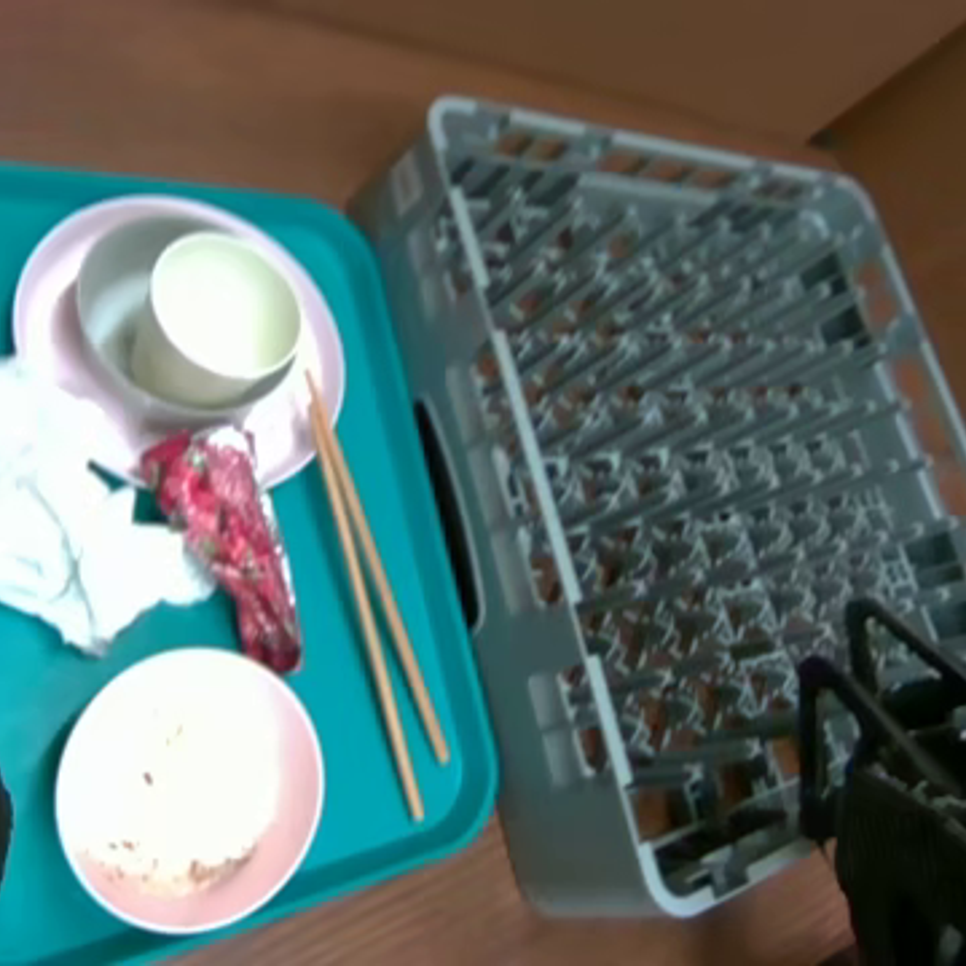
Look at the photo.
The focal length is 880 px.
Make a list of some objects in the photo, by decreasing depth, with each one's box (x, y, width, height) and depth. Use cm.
1. pink plate: [13, 196, 333, 290], 45.6 cm
2. red wrapper: [140, 429, 161, 245], 44.3 cm
3. pink bowl: [56, 647, 269, 287], 42.4 cm
4. white cup: [78, 231, 225, 182], 41.7 cm

